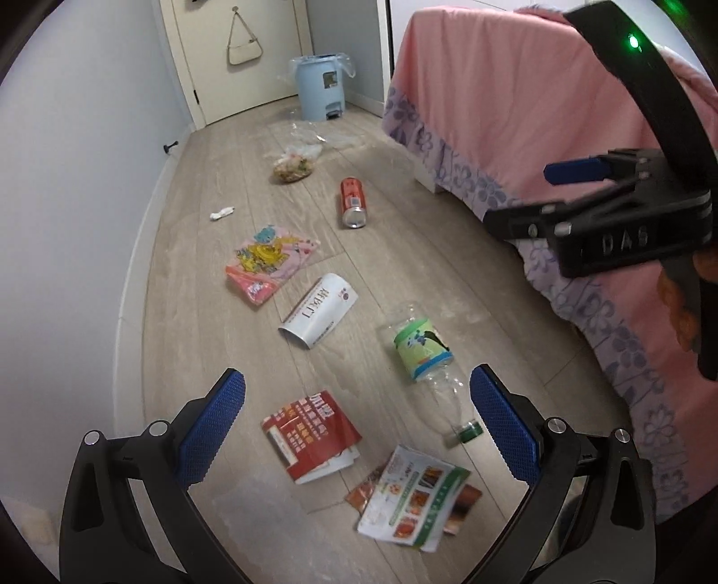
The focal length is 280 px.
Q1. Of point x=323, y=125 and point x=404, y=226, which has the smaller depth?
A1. Point x=404, y=226

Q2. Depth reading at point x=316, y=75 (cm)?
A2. ~86.0 centimeters

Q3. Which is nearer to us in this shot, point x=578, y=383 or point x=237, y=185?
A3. Point x=578, y=383

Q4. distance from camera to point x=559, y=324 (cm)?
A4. ~41.2 centimeters

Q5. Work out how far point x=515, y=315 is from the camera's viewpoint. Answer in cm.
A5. ~43.5 centimeters

